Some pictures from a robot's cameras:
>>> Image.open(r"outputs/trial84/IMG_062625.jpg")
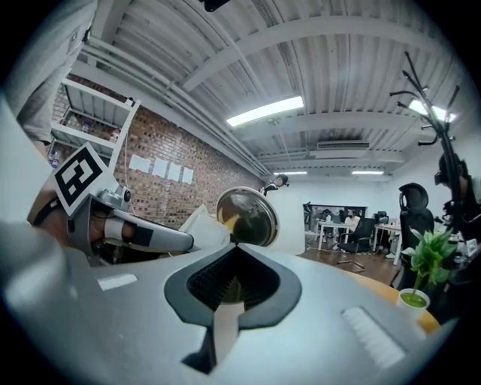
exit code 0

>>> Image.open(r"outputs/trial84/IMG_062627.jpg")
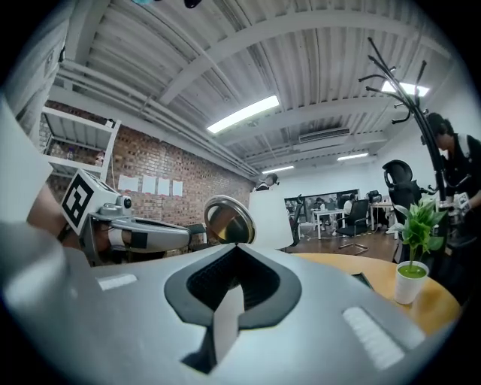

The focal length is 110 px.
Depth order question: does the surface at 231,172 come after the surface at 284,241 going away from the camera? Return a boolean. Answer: True
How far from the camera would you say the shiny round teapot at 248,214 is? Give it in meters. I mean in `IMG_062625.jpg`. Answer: 0.19
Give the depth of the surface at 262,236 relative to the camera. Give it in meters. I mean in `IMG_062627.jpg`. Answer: 0.32
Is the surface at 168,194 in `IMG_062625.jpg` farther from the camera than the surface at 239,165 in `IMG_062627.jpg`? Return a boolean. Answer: False
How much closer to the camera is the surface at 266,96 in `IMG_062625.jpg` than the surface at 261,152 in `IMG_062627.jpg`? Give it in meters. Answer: 2.30
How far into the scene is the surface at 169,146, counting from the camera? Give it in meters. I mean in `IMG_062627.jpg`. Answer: 2.00
